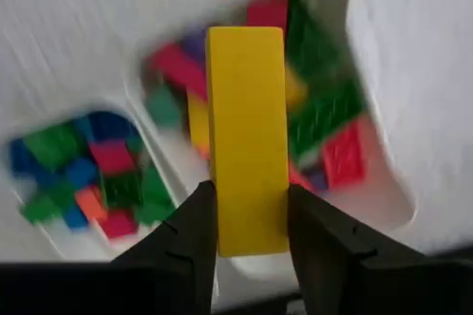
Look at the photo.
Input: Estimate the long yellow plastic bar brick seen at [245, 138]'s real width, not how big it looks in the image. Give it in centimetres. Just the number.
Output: 2.4
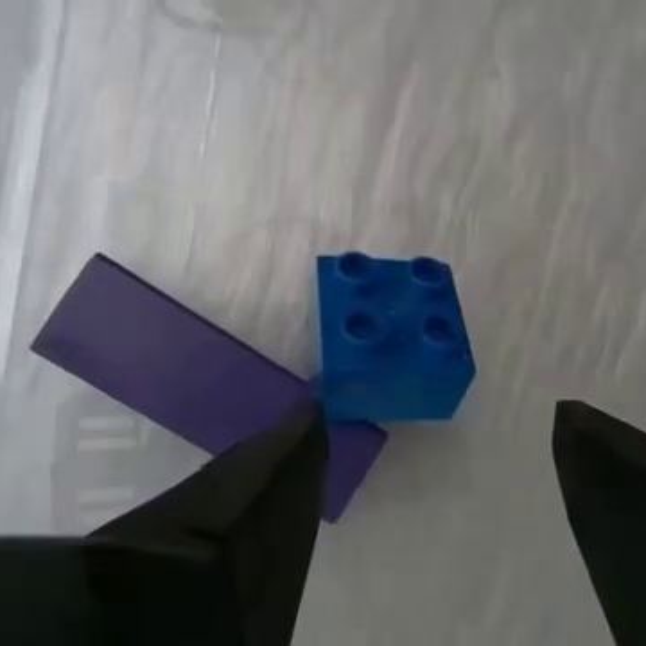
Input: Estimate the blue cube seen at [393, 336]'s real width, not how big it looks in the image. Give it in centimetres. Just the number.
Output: 2.9
